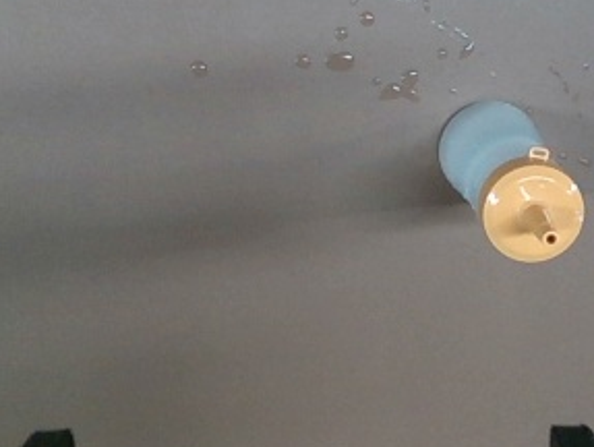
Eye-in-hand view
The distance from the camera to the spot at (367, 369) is 0.617 m.
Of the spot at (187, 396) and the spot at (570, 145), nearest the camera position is the spot at (570, 145).
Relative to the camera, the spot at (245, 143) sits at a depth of 0.571 m.
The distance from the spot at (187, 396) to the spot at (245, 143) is 0.204 m.
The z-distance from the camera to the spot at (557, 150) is 0.555 m.
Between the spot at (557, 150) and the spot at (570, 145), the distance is 0.009 m.
